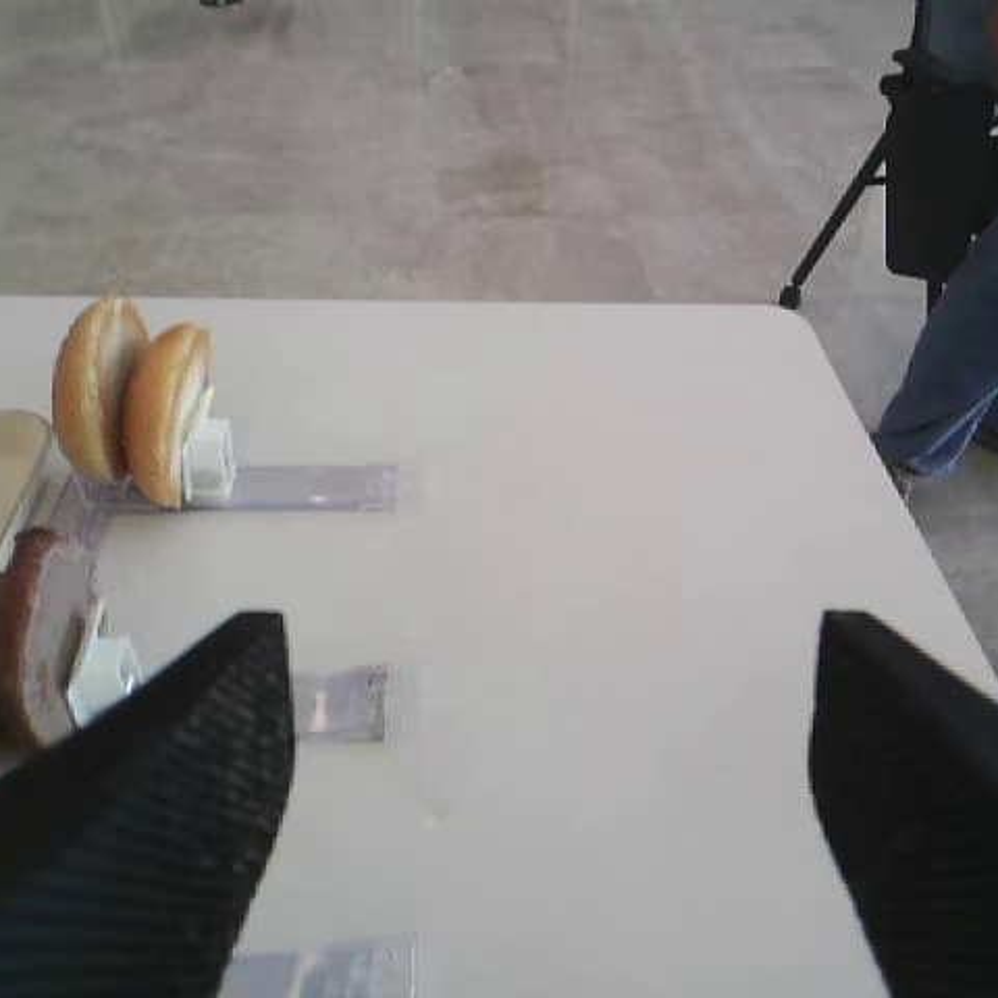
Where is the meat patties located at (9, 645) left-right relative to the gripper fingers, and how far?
19.0cm left
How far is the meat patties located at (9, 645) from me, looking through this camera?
36.0cm
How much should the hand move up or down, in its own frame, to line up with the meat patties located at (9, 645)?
12.3cm down
